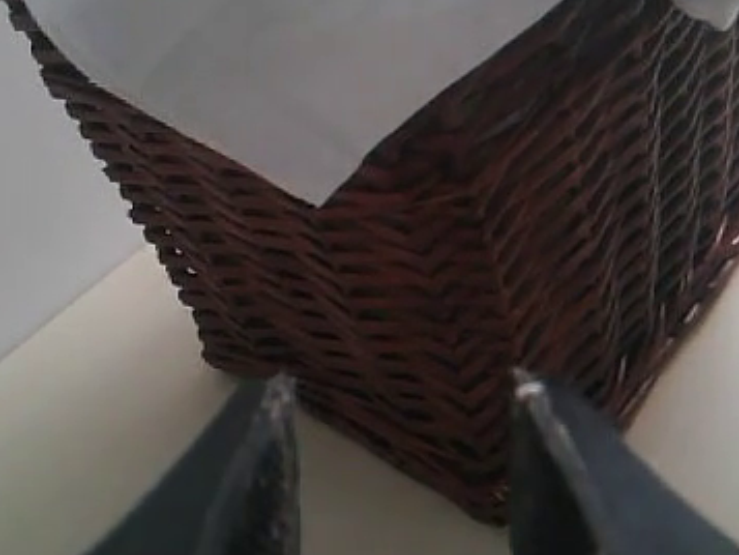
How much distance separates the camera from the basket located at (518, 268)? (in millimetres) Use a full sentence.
The basket located at (518, 268) has a depth from the camera of 362 millimetres.
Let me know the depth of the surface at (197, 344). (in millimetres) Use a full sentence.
From the viewpoint of this photo, the surface at (197, 344) is 606 millimetres away.
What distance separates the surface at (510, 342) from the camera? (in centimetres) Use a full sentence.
From the viewpoint of this photo, the surface at (510, 342) is 38.0 centimetres away.
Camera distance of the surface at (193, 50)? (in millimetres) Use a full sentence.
The distance from the camera to the surface at (193, 50) is 245 millimetres.
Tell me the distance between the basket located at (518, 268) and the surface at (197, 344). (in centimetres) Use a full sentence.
The basket located at (518, 268) and the surface at (197, 344) are 29.2 centimetres apart.
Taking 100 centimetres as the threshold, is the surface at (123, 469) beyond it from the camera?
No
